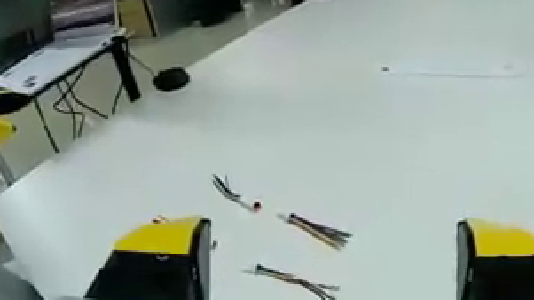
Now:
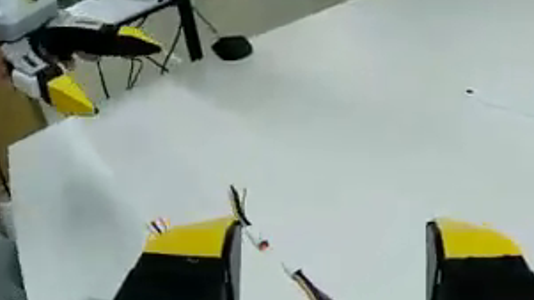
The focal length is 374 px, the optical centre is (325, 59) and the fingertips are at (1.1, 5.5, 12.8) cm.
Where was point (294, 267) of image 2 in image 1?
[288, 212]
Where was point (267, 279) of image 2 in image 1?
[265, 229]
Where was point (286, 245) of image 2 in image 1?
[276, 201]
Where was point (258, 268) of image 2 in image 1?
[256, 224]
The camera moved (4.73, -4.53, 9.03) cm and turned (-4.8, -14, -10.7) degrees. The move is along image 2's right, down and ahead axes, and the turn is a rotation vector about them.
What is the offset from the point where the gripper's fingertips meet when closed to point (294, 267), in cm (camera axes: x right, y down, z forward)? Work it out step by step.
In image 1: (288, 212)
Lens distortion: too large to triangulate
Estimated depth ≈ 27.3 cm
Right of the camera ≈ -2.5 cm
Down from the camera ≈ 17.1 cm
Offset = (right, down, depth) - fingertips = (-2.5, 17.1, 27.3) - (1.1, 5.5, 12.8) = (-3.6, 11.6, 14.5) cm
Is that point where the fingertips would close? no
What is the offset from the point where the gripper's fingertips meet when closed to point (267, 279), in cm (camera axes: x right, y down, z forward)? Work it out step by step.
In image 1: (265, 229)
Lens distortion: too large to triangulate
Estimated depth ≈ 26.3 cm
Right of the camera ≈ -4.7 cm
Down from the camera ≈ 17.9 cm
Offset = (right, down, depth) - fingertips = (-4.7, 17.9, 26.3) - (1.1, 5.5, 12.8) = (-5.8, 12.4, 13.5) cm
Is that point where the fingertips would close? no
